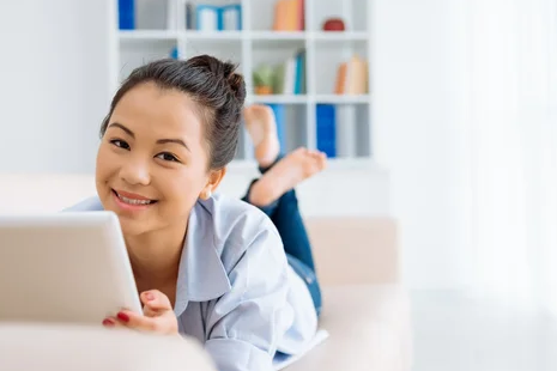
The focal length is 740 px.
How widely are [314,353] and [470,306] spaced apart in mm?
2690

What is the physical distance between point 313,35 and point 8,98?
162cm

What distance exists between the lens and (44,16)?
12.8 ft

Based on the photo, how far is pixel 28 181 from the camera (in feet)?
5.00

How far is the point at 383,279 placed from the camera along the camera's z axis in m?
2.10

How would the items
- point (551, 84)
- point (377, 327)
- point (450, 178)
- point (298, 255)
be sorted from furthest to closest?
point (450, 178)
point (551, 84)
point (298, 255)
point (377, 327)

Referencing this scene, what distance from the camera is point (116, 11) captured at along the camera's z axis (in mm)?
3658

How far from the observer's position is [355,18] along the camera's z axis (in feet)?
13.4

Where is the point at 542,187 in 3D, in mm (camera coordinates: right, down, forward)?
(1270, 9, 3620)

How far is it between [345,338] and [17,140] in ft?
9.46

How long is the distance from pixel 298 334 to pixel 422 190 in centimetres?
309

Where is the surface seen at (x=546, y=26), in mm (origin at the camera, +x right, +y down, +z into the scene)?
(1267, -750, 3561)

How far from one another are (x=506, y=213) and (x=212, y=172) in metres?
3.07

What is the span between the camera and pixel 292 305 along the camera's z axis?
1419mm

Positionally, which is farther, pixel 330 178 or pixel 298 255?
pixel 330 178

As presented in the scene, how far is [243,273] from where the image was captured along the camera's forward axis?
3.61 feet

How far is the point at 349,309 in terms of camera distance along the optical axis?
67.6 inches

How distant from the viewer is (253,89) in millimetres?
3873

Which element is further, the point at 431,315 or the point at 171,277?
the point at 431,315

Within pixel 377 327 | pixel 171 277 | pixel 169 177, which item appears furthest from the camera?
pixel 377 327

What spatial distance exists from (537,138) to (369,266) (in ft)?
6.29

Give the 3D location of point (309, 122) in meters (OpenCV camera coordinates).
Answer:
(0.16, -0.32, 3.80)

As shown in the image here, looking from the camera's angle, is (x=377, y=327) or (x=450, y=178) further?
(x=450, y=178)
